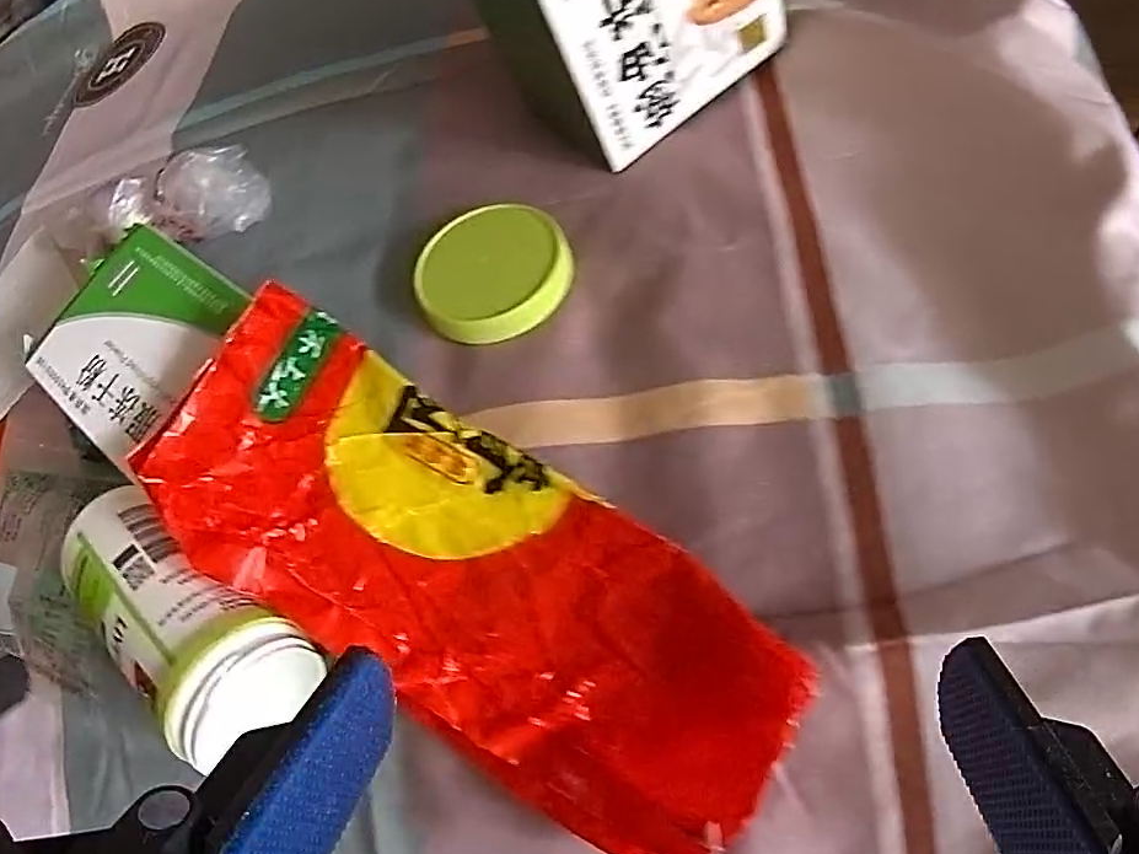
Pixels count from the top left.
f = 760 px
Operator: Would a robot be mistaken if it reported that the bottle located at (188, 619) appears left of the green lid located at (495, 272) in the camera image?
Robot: No.
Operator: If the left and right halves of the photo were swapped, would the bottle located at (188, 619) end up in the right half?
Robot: Yes.
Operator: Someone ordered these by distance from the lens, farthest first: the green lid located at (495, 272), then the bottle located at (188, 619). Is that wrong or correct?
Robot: Correct.
